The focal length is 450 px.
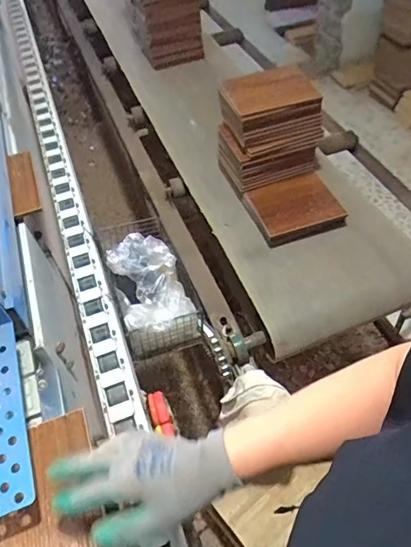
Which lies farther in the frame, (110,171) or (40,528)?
(110,171)

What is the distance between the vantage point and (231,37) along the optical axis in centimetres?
139.0

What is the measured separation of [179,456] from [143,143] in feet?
3.475

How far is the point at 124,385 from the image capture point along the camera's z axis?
0.568m

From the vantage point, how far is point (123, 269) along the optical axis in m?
0.810

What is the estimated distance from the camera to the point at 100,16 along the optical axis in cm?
147.2

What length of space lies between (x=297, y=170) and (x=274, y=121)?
0.168m

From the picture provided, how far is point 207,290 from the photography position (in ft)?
3.463

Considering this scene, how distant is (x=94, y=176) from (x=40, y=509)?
1.866 metres

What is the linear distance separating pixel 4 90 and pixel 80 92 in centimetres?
127.0

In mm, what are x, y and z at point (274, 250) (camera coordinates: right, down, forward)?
(150, -48, 973)

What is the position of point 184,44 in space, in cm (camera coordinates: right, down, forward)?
(-5.5, -61.1, 121.8)

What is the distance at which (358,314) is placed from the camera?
0.914 metres

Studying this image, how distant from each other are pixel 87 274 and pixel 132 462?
1.144 ft

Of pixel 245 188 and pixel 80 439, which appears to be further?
pixel 245 188

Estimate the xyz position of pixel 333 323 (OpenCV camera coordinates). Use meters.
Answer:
(0.261, 0.102, 0.900)

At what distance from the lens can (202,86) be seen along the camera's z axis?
127.3 centimetres

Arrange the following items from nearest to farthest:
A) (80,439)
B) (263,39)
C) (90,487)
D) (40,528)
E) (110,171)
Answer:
(90,487) < (40,528) < (80,439) < (263,39) < (110,171)

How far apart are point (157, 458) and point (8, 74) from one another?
1.158m

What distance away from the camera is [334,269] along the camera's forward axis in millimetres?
904

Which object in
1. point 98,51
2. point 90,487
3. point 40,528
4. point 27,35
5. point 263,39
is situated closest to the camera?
point 90,487

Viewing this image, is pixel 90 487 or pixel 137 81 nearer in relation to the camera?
pixel 90 487

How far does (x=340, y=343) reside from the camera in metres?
1.594
